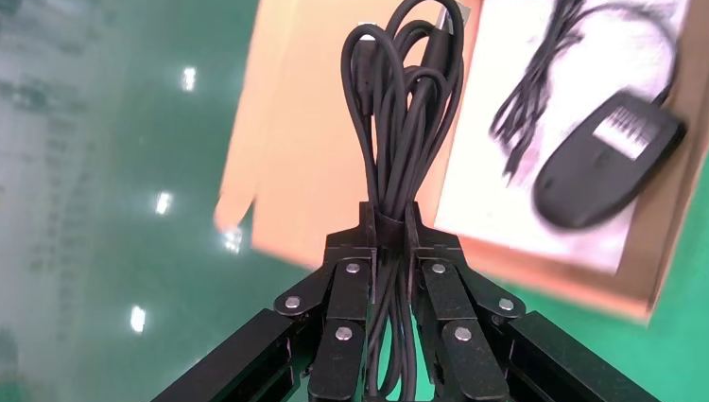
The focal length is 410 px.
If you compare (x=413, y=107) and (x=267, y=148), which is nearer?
(x=413, y=107)

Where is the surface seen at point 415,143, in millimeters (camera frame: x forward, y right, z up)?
(150, 22, 21)

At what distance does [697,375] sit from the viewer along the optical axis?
245mm

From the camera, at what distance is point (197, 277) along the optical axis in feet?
1.88

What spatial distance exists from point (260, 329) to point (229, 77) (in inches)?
20.30

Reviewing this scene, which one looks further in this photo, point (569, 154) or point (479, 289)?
point (569, 154)

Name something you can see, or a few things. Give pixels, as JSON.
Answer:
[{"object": "data cable", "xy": [403, 118]}]

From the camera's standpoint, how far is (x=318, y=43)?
0.42 meters

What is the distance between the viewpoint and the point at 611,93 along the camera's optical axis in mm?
284

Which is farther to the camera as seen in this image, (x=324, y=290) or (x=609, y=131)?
(x=609, y=131)

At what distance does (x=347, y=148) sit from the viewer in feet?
1.26

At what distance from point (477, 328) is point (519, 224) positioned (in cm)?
24.1

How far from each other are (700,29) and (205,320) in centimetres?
58.3

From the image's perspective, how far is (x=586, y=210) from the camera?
0.28m

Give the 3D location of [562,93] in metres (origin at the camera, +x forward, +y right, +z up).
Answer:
(0.303, 0.155, 0.081)

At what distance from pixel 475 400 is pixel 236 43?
56.0 centimetres

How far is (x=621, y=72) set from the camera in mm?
282

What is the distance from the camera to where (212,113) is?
1.878 feet
